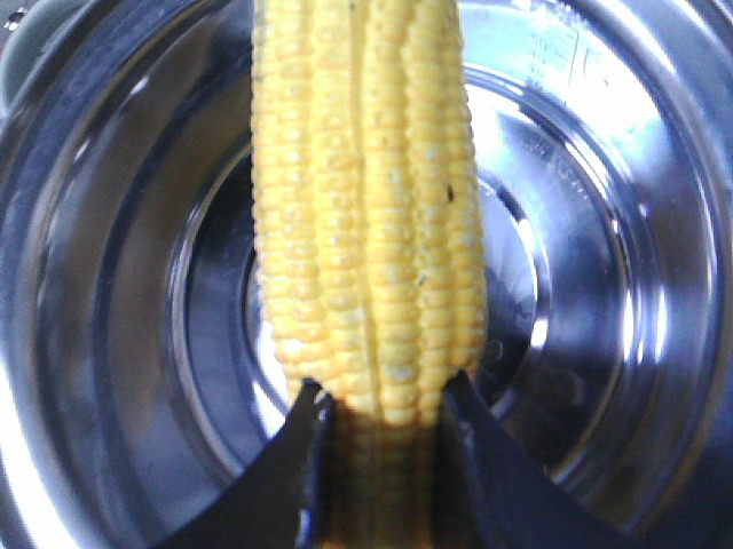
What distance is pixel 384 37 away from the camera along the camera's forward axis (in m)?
0.10

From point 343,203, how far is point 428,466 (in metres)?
0.04

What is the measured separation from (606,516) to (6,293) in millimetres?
188

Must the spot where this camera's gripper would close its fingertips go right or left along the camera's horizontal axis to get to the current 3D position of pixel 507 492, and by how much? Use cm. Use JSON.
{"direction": "right", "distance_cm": 1.7}

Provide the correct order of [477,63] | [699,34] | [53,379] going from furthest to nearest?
1. [477,63]
2. [53,379]
3. [699,34]

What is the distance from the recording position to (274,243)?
104mm

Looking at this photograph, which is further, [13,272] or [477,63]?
[477,63]

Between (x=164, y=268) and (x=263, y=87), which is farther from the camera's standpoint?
(x=164, y=268)

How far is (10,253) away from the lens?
0.17 meters

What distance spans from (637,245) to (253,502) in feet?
0.52

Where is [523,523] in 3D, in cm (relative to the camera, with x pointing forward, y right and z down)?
(6.7, 1.8, 3.1)

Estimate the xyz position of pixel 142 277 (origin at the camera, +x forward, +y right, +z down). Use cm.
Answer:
(21.1, -8.5, 0.6)

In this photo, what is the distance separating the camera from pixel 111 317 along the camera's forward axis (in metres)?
0.20

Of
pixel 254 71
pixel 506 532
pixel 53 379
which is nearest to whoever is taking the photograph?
pixel 506 532

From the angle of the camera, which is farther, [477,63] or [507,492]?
[477,63]

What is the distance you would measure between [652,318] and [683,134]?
6.1cm

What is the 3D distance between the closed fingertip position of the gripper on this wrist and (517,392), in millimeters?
105

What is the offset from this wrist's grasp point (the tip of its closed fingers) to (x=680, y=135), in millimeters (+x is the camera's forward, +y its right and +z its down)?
(39, 85, -67)

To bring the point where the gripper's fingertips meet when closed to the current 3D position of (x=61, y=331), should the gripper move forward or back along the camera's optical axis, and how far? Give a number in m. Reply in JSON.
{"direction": "forward", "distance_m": 0.056}

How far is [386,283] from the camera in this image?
0.317 feet

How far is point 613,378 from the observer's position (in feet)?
0.63

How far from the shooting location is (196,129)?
0.692 ft

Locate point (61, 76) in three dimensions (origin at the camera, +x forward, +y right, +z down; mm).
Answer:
(177, -97, -59)

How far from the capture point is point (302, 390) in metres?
0.10

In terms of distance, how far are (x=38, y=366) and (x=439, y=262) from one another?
12.9 cm

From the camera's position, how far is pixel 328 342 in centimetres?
9.9

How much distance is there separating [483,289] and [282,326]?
0.04 m
